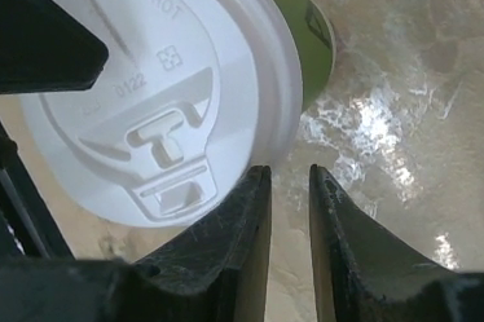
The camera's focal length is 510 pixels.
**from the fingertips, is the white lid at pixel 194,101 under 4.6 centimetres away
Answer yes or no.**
Yes

